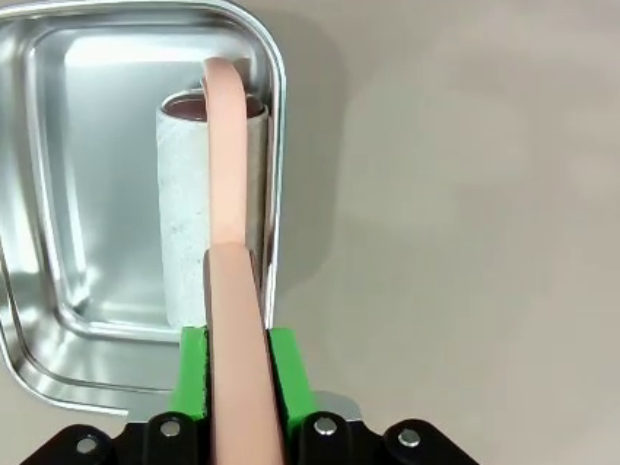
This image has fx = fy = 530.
closer to viewer the spot at pixel <377, 287> vs the spot at pixel <288, 75>: spot at pixel <288, 75>
point-to-point distance the spot at pixel <288, 75>–the spot at pixel <266, 365> (centimetres): 14.0
the spot at pixel <212, 159> camera distance (centimetres): 16.6
